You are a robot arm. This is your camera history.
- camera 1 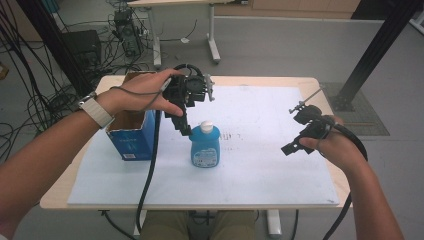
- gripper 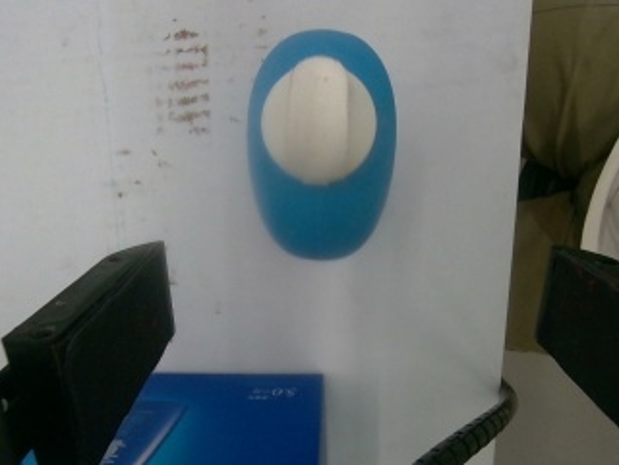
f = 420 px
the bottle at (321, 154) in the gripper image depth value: 11.5 cm.
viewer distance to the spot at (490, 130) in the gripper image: 29.2 cm.
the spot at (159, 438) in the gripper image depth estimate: 25.2 cm.
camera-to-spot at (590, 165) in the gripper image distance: 40.9 cm.
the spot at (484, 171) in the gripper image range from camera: 29.6 cm.
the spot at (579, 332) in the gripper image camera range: 8.3 cm.
